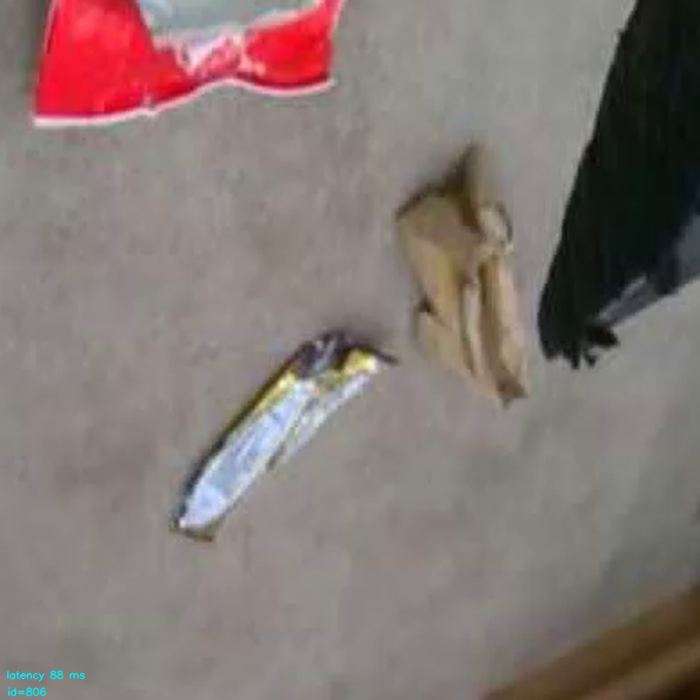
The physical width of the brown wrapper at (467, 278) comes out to 7.0 centimetres.
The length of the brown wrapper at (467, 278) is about 15.3 centimetres.
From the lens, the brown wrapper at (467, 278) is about 60.3 centimetres away.
